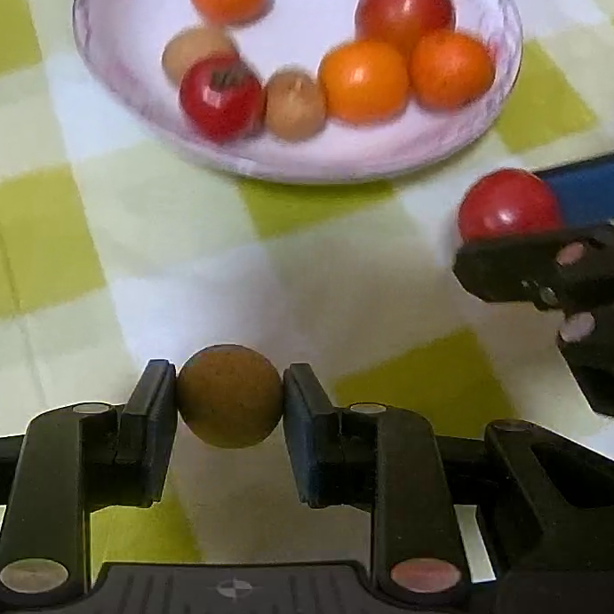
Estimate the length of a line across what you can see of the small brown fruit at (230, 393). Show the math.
Physical size ≈ 2.4 cm
Opposite edges: (230, 344), (230, 449)
Size in the image = 449 − 344 = 105 px
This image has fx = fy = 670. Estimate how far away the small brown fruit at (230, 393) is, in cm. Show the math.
Distance = focal length × physical size / size in the image = 670 × 2.4 / 105 = 15.3 cm
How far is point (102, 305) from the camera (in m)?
0.22
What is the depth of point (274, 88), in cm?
23.5
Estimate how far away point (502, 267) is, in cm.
15.6
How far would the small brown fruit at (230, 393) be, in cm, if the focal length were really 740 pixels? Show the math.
Distance = focal length × physical size / size in the image = 740 × 2.4 / 105 = 16.9 cm
